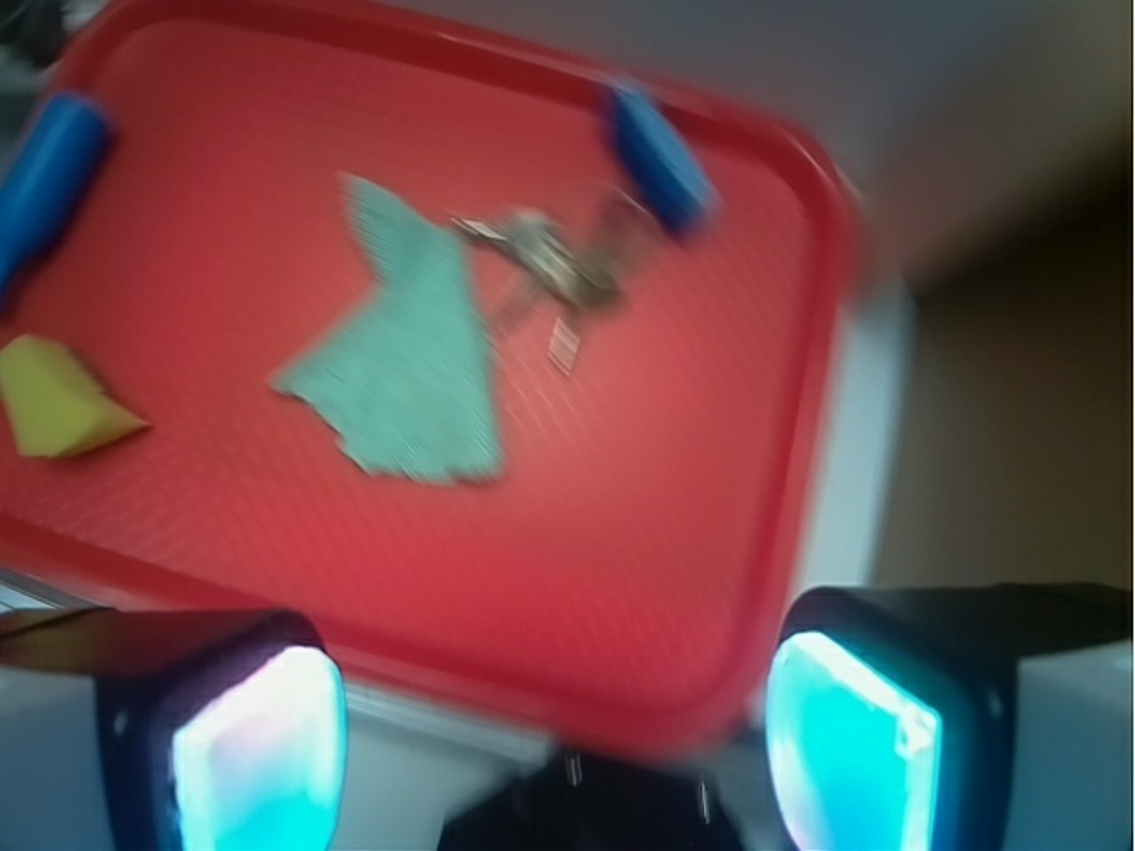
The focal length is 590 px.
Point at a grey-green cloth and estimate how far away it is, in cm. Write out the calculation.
Position in the image: (399, 380)
Opposite edges: (371, 471), (456, 238)
Apparent size = √((456 - 371)² + (471 - 238)²) = 248 px
True size ≈ 12.2 cm
Distance = focal length · true size / apparent size = 590 · 12.2 / 248 = 29.0 cm
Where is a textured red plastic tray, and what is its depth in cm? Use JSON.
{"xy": [593, 598], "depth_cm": 28.0}
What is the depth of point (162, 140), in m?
0.289
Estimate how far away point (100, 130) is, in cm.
27.9
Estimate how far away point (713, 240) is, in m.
0.302
